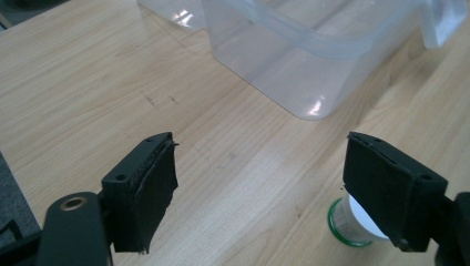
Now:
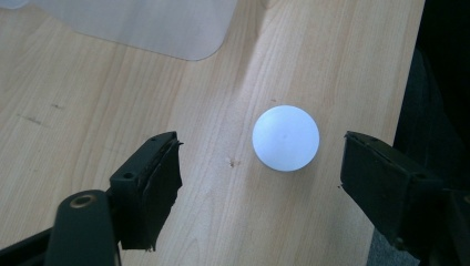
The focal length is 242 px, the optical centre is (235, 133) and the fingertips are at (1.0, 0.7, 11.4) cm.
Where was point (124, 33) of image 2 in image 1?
[252, 74]
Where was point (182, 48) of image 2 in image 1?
[293, 104]
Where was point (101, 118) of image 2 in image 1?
[203, 123]
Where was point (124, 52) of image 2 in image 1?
[245, 87]
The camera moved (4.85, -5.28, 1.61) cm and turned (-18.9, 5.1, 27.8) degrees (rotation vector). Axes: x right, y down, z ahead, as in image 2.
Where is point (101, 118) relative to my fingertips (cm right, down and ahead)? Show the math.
Match in image 1: (203, 123)
Lens distortion: small
Without the rotation = (203, 123) rotated by (18.9, -5.1, -27.8) degrees = (158, 65)
Shift in x = 158 − 101 = 57 px
Pixels from centre = 158 − 235 = -77 px
Depth = (focal length × move right − pixels from centre × move ahead) ÷ shift = (242 × 4.85 − (-77) × 1.61) ÷ 57 = (1173.7 − (-123.97)) ÷ 57 = 1297.67 ÷ 57 = 22.8 cm
Right of the camera = (x − centre x) × depth ÷ focal length = (101 − 235) × 22.8 ÷ 242 = -12.6 cm
Down from the camera = (y − centre y) × depth ÷ focal length = (118 − 133) × 22.8 ÷ 242 = -1.4 cm
From the fingertips = (right, down, depth) − fingertips = (-12.6, -1.4, 22.8) − (1.0, 0.7, 11.4) = (-13.6, -2.1, 11.4) cm
Between the fingers? no
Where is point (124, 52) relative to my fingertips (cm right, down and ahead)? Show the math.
Match in image 1: (245, 87)
Lens distortion: small
Without the rotation = (245, 87) rotated by (18.9, -5.1, -27.8) degrees = (177, 4)
Shift in x = 177 − 124 = 53 px
Pixels from centre = 177 − 235 = -58 px
Depth = (focal length × move right − pixels from centre × move ahead) ÷ shift = (242 × 4.85 − (-58) × 1.61) ÷ 53 = (1173.7 − (-93.38)) ÷ 53 = 1267.08 ÷ 53 = 23.9 cm
Right of the camera = (x − centre x) × depth ÷ focal length = (124 − 235) × 23.9 ÷ 242 = -11.0 cm
Down from the camera = (y − centre y) × depth ÷ focal length = (52 − 133) × 23.9 ÷ 242 = -8.0 cm
From the fingertips = (right, down, depth) − fingertips = (-11.0, -8.0, 23.9) − (1.0, 0.7, 11.4) = (-12.0, -8.7, 12.5) cm
Between the fingers? no
